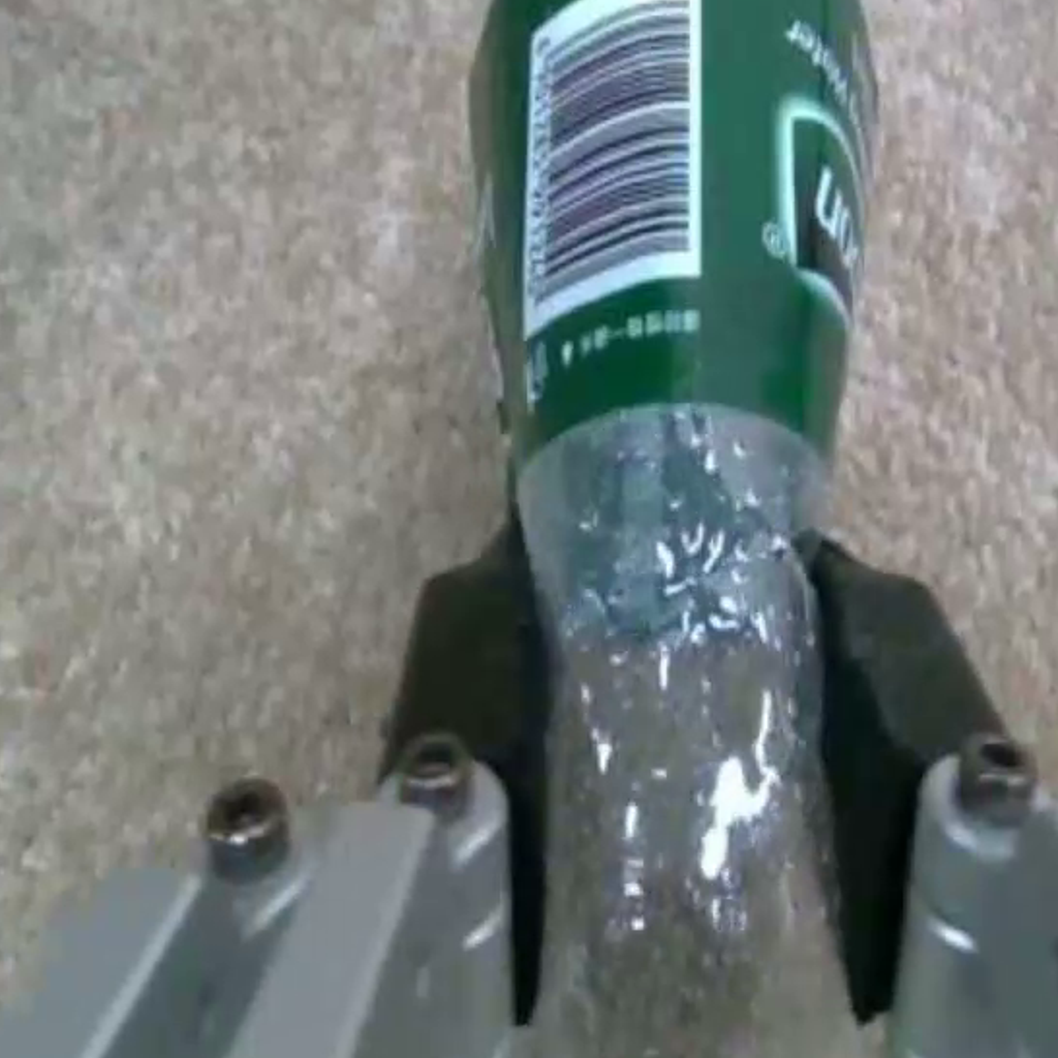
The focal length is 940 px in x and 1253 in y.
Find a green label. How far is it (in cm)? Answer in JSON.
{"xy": [673, 95], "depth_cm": 10.9}
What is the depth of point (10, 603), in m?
0.16
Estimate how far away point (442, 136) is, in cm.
18.5
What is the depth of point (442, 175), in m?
0.18
